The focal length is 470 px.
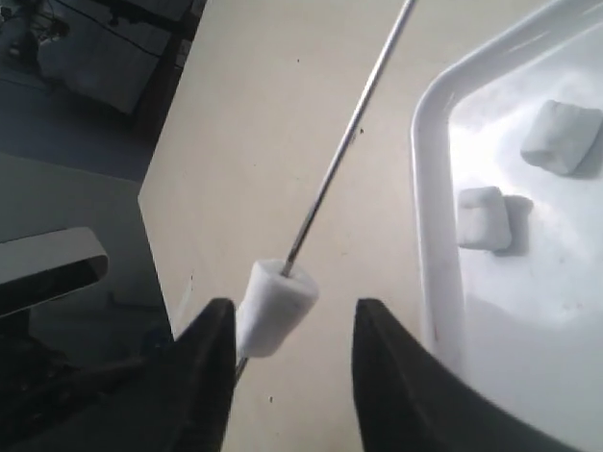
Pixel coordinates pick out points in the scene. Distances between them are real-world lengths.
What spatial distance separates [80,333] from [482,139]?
1469mm

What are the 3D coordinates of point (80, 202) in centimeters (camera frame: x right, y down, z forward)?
(-66.0, -7.1, 141.6)

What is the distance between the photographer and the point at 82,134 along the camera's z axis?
1593 mm

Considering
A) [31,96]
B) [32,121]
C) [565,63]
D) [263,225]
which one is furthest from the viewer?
[31,96]

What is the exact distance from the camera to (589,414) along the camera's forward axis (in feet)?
0.53

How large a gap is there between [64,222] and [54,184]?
4.57 inches

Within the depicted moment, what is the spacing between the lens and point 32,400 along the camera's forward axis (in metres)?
0.17

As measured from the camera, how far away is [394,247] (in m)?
0.26

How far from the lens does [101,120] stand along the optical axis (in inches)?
67.25

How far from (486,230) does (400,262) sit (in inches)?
2.59

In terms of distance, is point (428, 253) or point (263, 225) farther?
point (263, 225)

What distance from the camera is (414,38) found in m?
0.28

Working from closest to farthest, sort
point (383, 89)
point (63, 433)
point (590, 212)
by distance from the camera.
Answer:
point (63, 433)
point (590, 212)
point (383, 89)

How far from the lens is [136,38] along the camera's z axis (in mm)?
1465

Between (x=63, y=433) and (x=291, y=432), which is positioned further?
(x=291, y=432)

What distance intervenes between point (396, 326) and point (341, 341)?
0.18 m

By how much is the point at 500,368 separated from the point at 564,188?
0.07m

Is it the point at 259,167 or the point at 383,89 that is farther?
the point at 259,167

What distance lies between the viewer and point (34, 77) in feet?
5.92

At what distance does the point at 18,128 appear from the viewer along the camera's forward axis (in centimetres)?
148.9

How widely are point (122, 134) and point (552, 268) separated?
5.612ft

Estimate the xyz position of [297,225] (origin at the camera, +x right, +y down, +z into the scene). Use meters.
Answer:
(-0.003, 0.000, 0.351)

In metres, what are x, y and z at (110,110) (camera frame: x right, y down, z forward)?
(-0.690, -0.419, 1.700)
